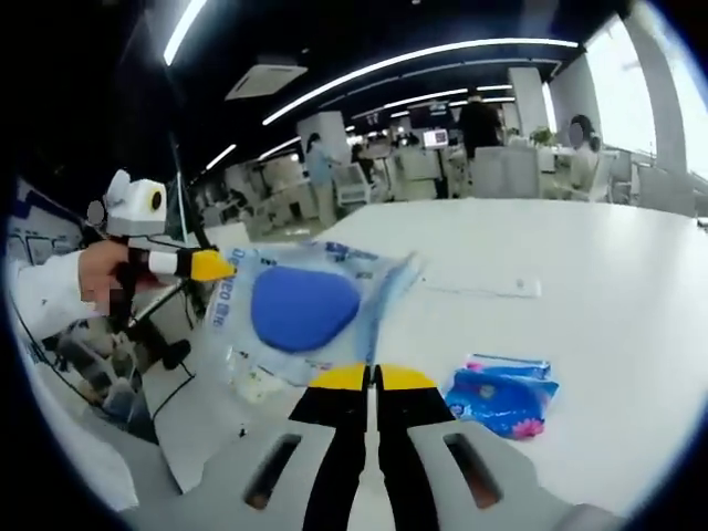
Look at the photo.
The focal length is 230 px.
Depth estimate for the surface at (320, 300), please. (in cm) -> 18.4 cm.
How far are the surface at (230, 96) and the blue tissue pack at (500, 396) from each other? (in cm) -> 391.5 cm.
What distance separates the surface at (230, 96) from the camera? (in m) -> 2.349 m.
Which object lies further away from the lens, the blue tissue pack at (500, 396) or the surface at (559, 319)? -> The surface at (559, 319).
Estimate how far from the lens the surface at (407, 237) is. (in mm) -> 691 mm.
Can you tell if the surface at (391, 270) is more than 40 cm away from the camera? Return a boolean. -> False
